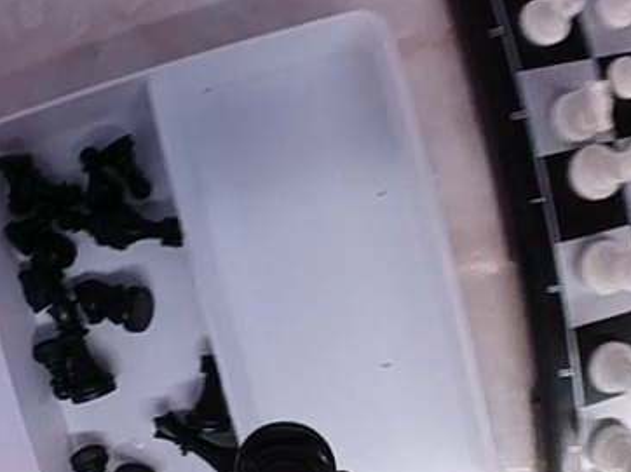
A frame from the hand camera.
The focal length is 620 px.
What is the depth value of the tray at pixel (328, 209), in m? That's 0.228 m.
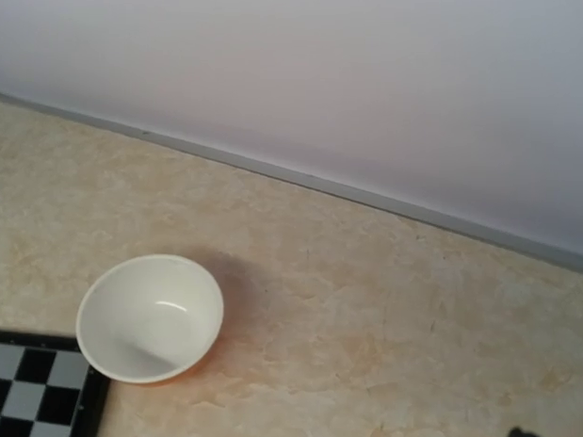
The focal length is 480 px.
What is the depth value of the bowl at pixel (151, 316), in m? That's 0.403 m.
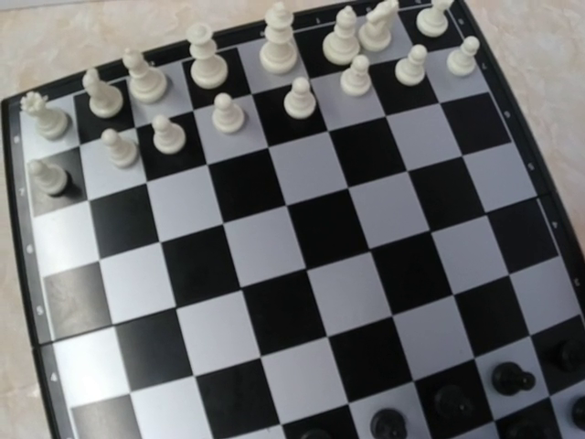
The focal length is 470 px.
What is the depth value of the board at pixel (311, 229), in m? That's 0.221 m.
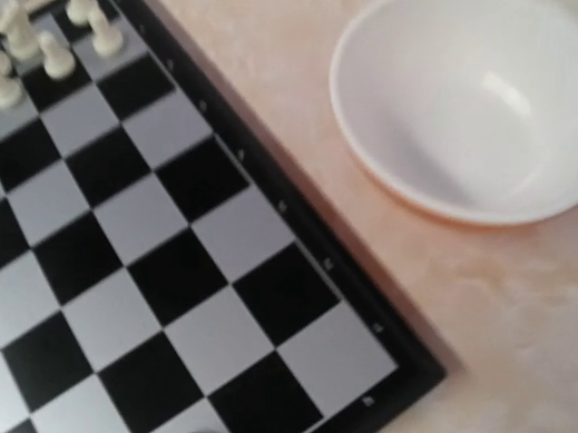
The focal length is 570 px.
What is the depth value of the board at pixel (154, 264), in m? That's 0.228 m.
